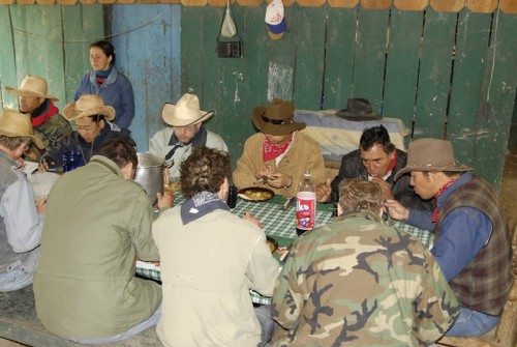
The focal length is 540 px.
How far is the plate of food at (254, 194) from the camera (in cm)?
466.0
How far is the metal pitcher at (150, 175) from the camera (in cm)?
412.1
